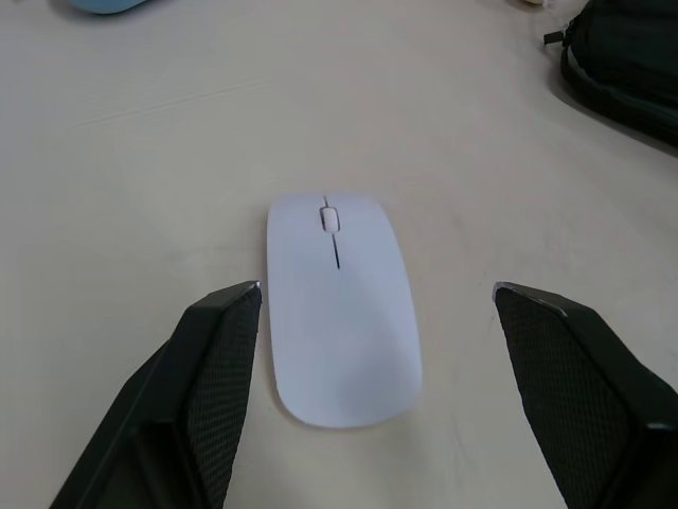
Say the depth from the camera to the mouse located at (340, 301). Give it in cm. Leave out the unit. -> 16.0
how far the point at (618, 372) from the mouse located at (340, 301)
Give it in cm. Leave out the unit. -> 10.6
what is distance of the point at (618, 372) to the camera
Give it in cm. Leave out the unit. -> 6.2
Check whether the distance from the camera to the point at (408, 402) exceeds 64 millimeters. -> Yes.
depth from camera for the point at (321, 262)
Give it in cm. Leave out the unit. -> 17.2
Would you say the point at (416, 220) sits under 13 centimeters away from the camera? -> No.
